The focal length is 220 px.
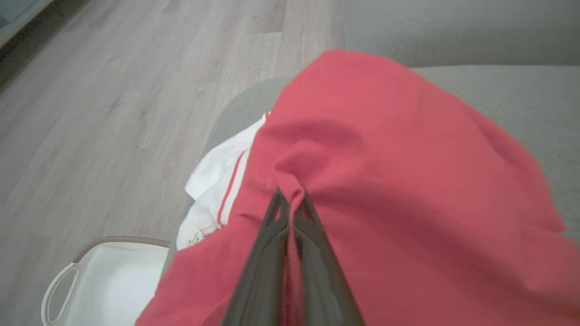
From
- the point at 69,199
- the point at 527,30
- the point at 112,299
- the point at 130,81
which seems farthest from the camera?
the point at 130,81

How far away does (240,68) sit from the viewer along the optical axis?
90.2cm

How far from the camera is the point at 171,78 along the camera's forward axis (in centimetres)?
94.4

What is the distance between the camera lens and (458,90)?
22.1 centimetres

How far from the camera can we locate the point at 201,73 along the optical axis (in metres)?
0.923

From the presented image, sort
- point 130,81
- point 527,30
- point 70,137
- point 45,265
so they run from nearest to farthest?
1. point 527,30
2. point 45,265
3. point 70,137
4. point 130,81

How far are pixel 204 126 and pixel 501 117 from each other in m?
0.781

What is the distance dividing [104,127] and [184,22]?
734mm

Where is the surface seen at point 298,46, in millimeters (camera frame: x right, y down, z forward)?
(34, -526, 912)

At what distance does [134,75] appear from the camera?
3.284ft

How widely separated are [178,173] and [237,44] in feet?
2.166

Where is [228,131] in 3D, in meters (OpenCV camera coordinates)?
(-0.076, -0.051, 0.270)

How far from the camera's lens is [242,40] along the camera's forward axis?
996 mm

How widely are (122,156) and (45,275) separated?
413 mm

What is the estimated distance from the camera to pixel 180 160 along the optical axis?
73.2 centimetres

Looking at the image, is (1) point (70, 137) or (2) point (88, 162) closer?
(2) point (88, 162)

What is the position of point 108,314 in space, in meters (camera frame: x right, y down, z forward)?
(-0.357, 0.279, 0.414)

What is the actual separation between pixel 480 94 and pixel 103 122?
116.7 cm

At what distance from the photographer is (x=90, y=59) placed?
1155 millimetres

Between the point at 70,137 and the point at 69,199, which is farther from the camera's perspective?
the point at 70,137

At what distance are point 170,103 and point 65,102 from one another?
1.989 ft

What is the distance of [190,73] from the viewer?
36.96 inches

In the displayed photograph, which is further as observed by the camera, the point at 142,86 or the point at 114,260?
the point at 142,86
